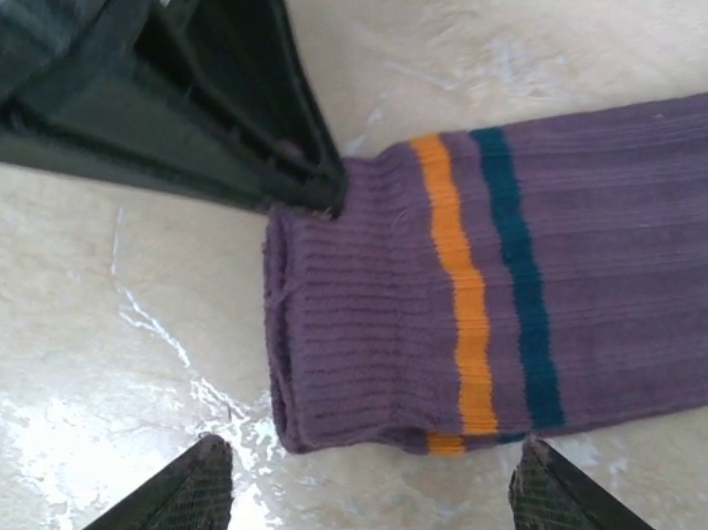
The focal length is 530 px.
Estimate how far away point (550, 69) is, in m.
0.175
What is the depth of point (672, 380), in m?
0.154
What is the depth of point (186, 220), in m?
0.168
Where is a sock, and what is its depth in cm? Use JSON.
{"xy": [579, 271], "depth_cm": 15.6}
